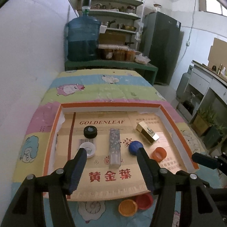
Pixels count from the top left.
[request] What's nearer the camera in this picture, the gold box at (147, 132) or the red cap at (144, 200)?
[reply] The red cap, it seems.
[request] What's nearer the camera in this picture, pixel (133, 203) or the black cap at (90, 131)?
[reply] Pixel (133, 203), it seems.
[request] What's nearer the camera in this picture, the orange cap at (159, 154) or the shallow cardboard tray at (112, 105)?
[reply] The orange cap, it seems.
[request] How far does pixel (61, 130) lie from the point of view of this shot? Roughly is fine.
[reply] About 23 centimeters from the camera.
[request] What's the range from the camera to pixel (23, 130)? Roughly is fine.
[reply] Somewhere near 20 centimeters.
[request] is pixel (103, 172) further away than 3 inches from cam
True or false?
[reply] true
